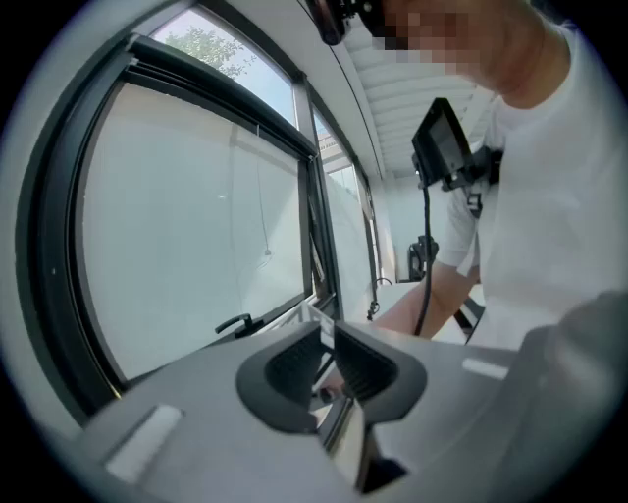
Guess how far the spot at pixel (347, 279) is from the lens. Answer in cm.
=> 116.9 centimetres
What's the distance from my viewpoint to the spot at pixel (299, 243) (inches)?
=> 29.1 inches
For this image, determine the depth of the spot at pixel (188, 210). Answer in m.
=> 0.308 metres
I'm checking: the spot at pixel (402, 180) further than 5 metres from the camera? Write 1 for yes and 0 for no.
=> 0
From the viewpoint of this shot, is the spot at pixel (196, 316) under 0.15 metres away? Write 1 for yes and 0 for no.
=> 0
